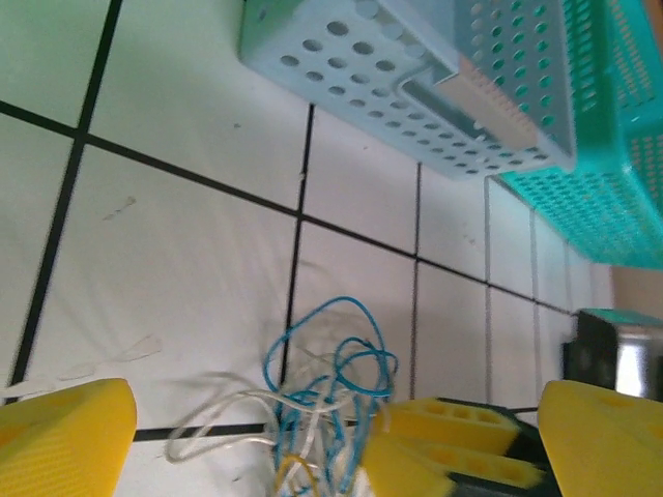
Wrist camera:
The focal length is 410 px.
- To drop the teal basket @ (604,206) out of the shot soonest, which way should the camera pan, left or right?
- left
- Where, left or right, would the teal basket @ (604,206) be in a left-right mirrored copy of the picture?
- left
